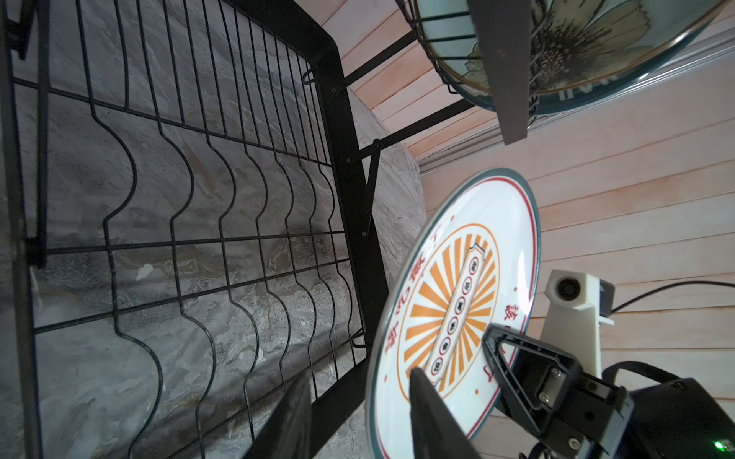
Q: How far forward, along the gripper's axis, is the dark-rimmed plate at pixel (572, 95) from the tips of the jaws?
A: Approx. 0.16 meters.
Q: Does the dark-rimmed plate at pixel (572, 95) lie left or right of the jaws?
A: Right.
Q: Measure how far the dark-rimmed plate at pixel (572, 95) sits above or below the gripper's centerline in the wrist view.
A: 0.09 meters up.
